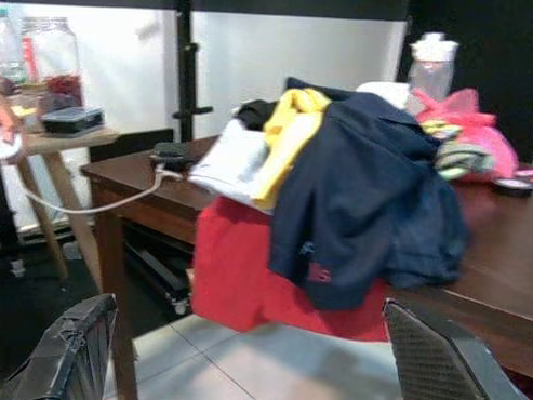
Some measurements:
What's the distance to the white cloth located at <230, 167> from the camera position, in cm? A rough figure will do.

52 centimetres.

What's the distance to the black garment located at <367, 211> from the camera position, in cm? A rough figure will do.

42 centimetres.

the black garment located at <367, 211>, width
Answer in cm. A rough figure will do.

My estimate is 19 centimetres.

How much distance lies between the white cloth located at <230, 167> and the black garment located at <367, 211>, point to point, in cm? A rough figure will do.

That's roughly 17 centimetres.

